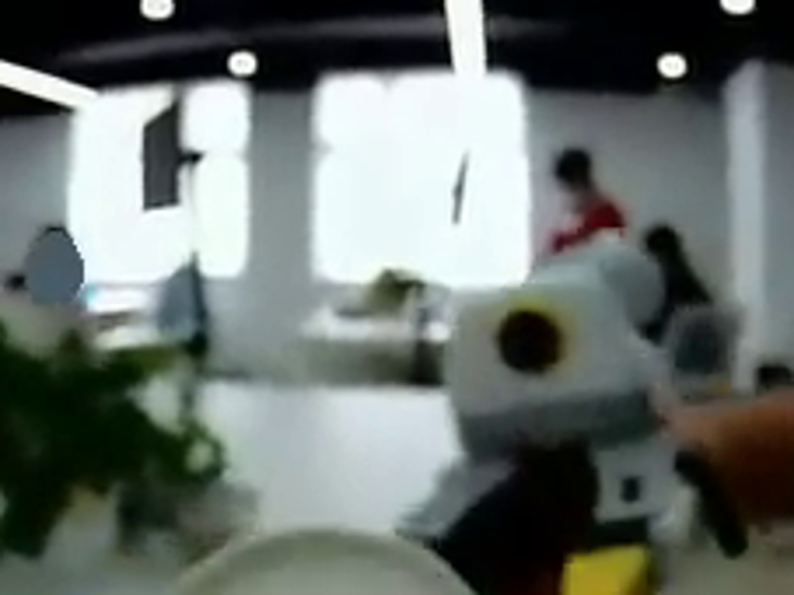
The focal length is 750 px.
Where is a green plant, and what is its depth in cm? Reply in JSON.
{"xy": [22, 428], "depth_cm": 73.5}
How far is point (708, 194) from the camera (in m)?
4.802
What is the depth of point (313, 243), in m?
5.705
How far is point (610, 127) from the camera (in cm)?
499.5
